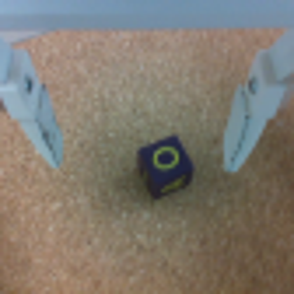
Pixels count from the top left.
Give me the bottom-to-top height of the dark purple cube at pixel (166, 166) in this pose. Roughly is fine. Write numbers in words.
Four centimetres

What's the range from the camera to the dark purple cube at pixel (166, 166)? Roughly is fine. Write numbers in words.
Twenty-nine centimetres

